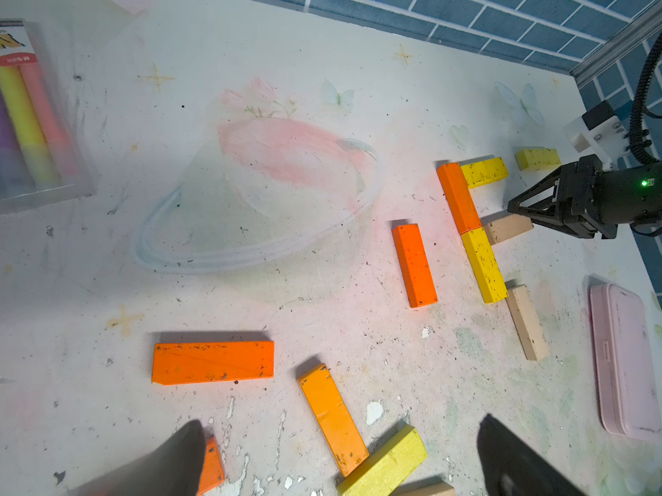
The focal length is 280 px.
### How far is it, along the gripper's heading, from the fingertips to the orange bar seen at x=345, y=441? Reply in plain English.
About 9 centimeters, forward only.

